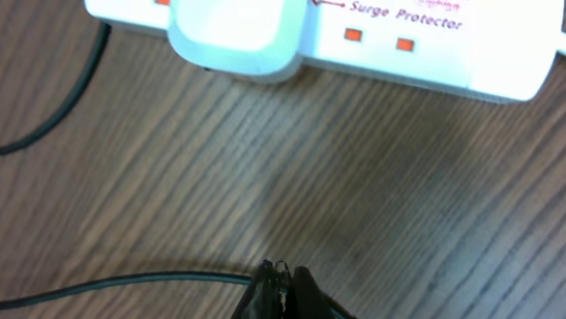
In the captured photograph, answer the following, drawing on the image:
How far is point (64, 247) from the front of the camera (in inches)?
7.70

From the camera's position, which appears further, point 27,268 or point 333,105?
point 27,268

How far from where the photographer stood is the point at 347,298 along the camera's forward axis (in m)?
0.180

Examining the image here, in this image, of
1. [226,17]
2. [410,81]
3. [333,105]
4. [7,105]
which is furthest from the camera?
[7,105]

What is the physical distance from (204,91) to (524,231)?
180mm

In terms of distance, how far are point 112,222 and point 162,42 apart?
4.05 inches

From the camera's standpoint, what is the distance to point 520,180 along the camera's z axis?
0.164 metres

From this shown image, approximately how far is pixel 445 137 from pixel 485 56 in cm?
4.3

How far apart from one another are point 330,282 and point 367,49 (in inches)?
4.71

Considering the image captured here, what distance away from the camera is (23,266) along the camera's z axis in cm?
20.0

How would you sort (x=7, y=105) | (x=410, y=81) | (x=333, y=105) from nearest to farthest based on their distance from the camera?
(x=410, y=81)
(x=333, y=105)
(x=7, y=105)

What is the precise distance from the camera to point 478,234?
0.555 feet

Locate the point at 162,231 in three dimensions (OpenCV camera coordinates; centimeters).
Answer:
(-6.6, 4.0, 18.8)

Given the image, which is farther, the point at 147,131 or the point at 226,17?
the point at 147,131

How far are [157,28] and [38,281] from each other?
16.3cm

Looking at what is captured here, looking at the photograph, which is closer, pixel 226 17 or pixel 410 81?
pixel 226 17

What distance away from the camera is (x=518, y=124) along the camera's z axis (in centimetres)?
16.2

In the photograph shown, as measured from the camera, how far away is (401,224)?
0.173m

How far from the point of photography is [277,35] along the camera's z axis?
0.119 metres

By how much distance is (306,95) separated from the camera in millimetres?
173

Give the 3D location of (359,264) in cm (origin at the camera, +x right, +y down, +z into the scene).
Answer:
(4.1, 5.6, 17.7)

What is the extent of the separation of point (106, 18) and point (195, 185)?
0.299 ft

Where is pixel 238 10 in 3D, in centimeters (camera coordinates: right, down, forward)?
(-1.6, -5.3, 11.9)
